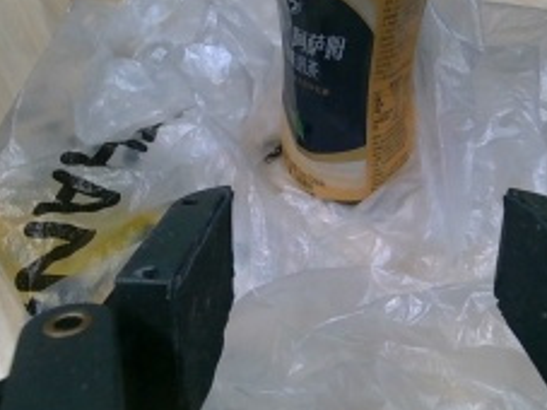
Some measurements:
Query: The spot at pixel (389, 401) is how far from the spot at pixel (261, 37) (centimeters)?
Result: 16.1 centimeters
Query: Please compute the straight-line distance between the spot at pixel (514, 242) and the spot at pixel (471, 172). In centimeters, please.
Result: 11.4 centimeters
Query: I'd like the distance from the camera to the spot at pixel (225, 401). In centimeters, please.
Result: 17.7 centimeters
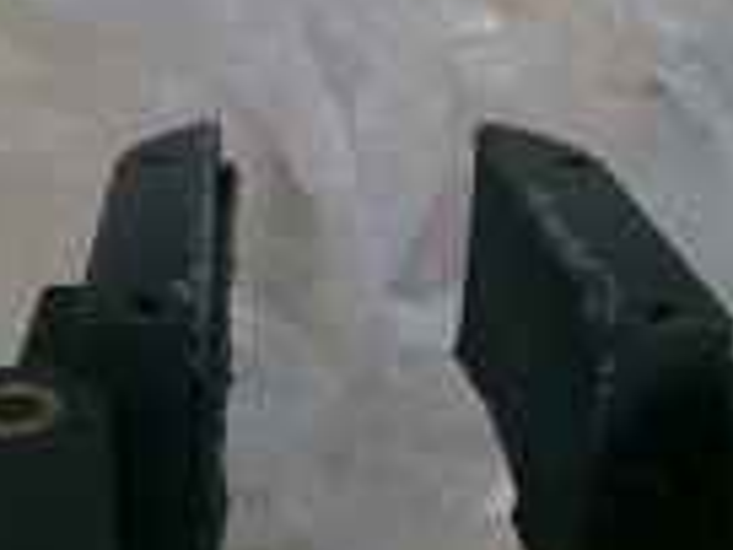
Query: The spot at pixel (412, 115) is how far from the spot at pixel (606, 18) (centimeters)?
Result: 3.4 centimeters
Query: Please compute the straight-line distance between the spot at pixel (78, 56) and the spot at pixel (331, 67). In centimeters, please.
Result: 3.6 centimeters
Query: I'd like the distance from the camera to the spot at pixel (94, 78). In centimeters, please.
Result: 16.1 centimeters
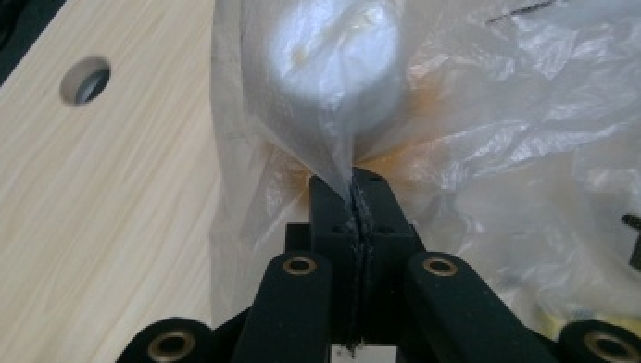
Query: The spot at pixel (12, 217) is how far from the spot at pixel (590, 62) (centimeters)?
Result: 40.0 centimeters
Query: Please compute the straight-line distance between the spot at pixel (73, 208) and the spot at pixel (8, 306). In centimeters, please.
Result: 7.8 centimeters
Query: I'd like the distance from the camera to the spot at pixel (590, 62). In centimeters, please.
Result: 21.8 centimeters
